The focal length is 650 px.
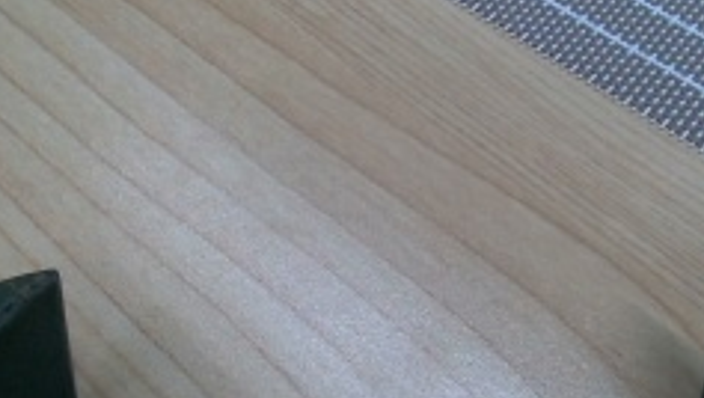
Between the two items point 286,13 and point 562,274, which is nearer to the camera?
point 562,274

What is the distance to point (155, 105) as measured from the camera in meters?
0.122

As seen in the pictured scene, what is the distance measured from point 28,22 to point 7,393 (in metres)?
0.093

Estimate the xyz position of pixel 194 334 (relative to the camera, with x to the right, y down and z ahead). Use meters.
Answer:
(-0.025, 0.021, 0.098)

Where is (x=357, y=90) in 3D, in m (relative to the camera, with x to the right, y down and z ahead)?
(0.001, -0.020, 0.125)

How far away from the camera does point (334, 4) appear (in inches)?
5.39

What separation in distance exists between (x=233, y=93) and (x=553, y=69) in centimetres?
6.2

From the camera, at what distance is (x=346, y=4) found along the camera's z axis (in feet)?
0.449

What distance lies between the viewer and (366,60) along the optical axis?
0.422ft

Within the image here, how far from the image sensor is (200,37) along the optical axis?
13.1cm

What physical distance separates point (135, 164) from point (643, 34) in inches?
4.02

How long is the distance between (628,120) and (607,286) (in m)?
0.035

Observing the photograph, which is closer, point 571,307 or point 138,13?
point 571,307

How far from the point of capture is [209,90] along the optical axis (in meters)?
0.124

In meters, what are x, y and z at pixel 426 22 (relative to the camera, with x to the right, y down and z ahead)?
(0.015, -0.035, 0.135)

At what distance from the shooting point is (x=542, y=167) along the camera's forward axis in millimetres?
117

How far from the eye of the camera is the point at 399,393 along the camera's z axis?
0.095 metres

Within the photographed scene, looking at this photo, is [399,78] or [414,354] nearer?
[414,354]

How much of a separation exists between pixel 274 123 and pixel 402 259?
36 mm

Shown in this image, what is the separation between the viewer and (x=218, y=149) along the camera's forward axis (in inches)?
4.60

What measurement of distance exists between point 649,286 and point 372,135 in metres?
0.053
